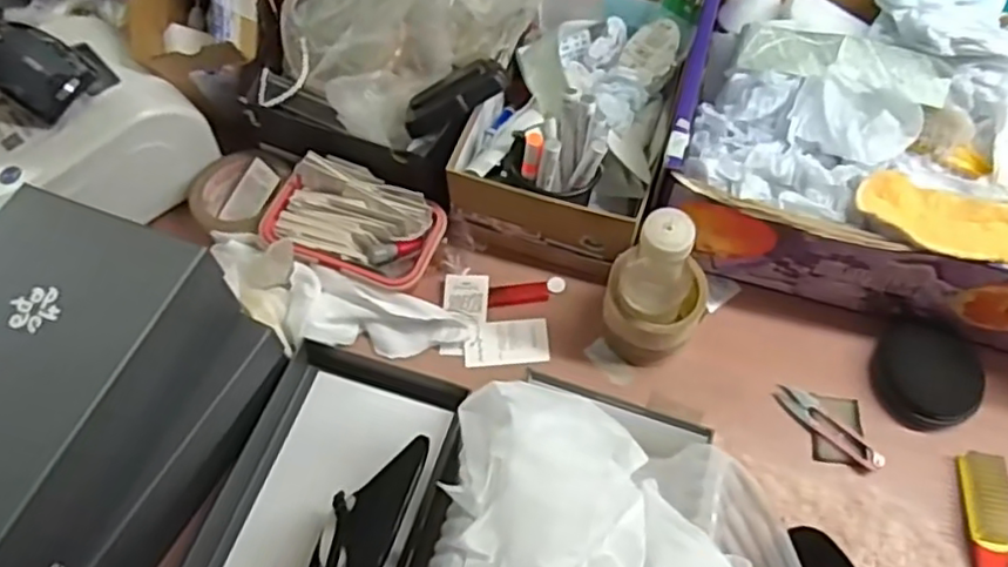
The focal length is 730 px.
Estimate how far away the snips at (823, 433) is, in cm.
66.1
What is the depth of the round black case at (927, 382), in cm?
68.1
